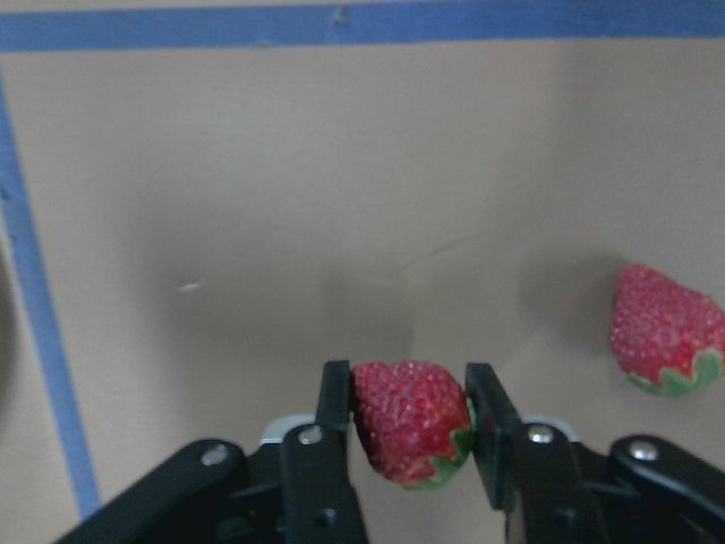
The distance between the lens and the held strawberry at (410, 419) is 132 mm.
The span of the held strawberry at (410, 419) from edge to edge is 31 mm.
